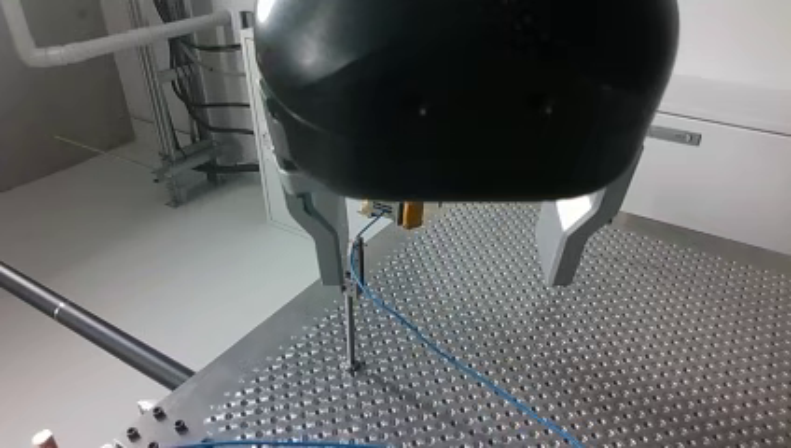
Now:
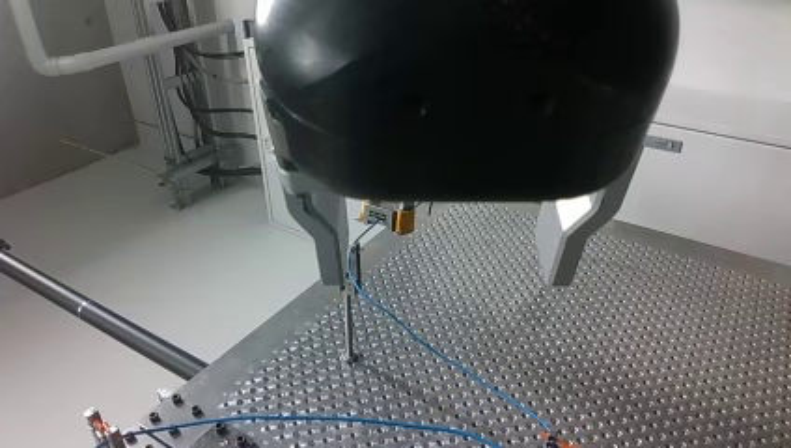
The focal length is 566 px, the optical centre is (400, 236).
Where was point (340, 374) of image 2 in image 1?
[341, 384]
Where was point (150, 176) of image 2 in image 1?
[144, 172]
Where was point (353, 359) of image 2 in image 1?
[355, 367]
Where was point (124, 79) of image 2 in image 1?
[118, 72]
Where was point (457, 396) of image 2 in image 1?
[472, 409]
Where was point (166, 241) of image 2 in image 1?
[161, 239]
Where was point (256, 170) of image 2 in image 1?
[254, 167]
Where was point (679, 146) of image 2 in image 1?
[698, 139]
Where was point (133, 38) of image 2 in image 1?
[126, 28]
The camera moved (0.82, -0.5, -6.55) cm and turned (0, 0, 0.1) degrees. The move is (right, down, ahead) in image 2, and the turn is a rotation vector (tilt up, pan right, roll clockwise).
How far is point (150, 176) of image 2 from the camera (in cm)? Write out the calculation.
In image 1: (144, 172)
Lens distortion: small
Without the rotation = (144, 172) rotated by (0, 0, -0.1) degrees = (144, 172)
Disparity in x = 144 - 150 = -6 px, too small to triangulate
Estimated depth ≈ 262.0 cm
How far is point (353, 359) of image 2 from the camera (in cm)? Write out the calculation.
In image 1: (355, 367)
Lens distortion: small
Without the rotation = (355, 367) rotated by (0, 0, -0.1) degrees = (355, 367)
Disparity in y = 367 - 359 = 8 px, too small to triangulate
Estimated depth ≈ 67.6 cm
